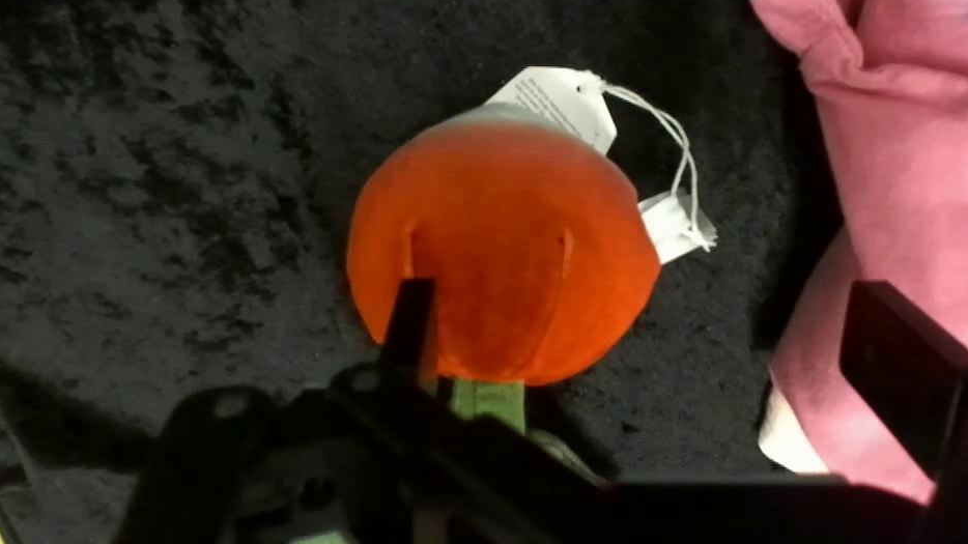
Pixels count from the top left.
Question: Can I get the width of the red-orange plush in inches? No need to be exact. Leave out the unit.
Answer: 3

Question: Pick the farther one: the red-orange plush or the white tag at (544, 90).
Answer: white tag

